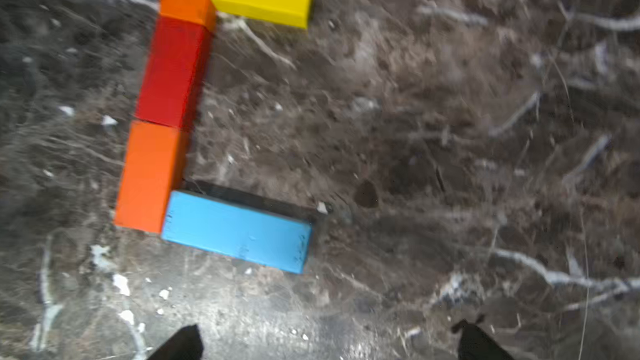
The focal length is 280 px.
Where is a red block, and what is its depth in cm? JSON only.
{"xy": [180, 44], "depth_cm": 17.1}
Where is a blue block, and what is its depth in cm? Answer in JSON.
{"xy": [263, 238], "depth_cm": 16.9}
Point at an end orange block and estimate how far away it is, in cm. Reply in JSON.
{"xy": [158, 144], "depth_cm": 17.0}
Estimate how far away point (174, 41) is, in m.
0.171
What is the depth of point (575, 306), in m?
0.183
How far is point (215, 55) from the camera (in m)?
0.185
